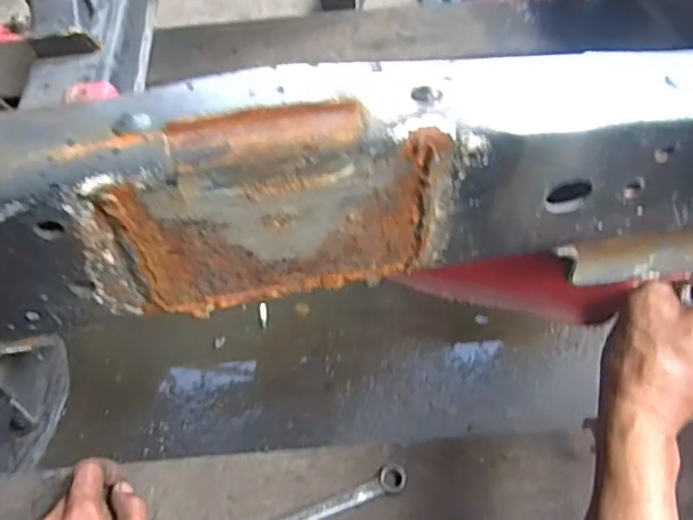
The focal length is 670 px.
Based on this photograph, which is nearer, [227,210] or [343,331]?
[227,210]

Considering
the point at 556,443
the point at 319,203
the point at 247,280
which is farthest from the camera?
the point at 556,443

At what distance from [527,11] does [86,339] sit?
2.751ft

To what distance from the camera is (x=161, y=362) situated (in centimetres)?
107.3

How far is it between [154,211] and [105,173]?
27mm

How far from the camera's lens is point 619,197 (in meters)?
0.342

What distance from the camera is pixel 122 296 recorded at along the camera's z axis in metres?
0.329

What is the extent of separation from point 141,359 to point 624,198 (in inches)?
35.15

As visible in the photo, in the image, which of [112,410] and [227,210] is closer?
[227,210]

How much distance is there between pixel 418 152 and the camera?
0.955 feet

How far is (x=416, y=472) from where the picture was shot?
551mm

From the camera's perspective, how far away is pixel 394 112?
0.952ft

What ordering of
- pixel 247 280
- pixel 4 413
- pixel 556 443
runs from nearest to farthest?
pixel 247 280 → pixel 556 443 → pixel 4 413

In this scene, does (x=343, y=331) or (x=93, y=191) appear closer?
(x=93, y=191)

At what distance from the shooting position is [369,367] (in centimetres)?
103.2

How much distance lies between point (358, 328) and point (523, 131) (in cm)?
81.1

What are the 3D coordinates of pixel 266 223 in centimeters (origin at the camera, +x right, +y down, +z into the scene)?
(-3.7, -1.7, 30.9)

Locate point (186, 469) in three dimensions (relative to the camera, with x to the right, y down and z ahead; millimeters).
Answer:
(-135, 177, 578)

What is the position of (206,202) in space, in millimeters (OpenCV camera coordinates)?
(-60, -25, 291)

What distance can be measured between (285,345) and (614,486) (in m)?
0.749

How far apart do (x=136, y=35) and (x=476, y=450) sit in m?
0.525

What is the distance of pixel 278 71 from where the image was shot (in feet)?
0.990

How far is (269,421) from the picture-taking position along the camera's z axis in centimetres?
100.2
